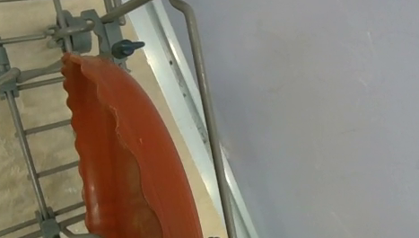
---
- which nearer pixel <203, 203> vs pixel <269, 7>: Pixel <269, 7>
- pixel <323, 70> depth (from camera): 30.1 centimetres
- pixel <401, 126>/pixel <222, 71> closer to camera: Pixel <401, 126>
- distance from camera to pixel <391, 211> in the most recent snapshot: 31.1 centimetres
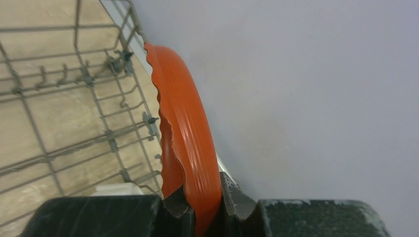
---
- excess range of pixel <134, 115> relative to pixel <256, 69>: 6.4 centimetres
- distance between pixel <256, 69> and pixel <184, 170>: 29.7 centimetres
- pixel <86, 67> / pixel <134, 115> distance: 12.0 centimetres
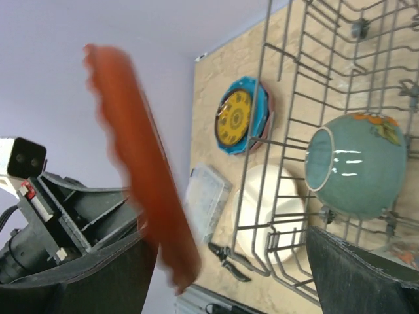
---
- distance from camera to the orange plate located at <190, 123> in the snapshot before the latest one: 9.3 centimetres
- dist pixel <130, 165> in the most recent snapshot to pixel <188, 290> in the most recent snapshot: 82.2 centimetres
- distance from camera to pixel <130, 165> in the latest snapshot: 12.7 centimetres
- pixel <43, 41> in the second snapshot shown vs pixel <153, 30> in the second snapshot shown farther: Pixel <153, 30> in the second snapshot shown
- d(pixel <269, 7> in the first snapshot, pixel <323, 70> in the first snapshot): 6.5 centimetres
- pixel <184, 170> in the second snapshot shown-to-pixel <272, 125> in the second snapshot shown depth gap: 30.5 centimetres
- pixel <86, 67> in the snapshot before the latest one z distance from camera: 38.6 centimetres
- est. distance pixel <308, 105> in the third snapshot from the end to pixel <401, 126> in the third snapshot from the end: 7.8 centimetres
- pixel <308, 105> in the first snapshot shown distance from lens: 32.9 centimetres
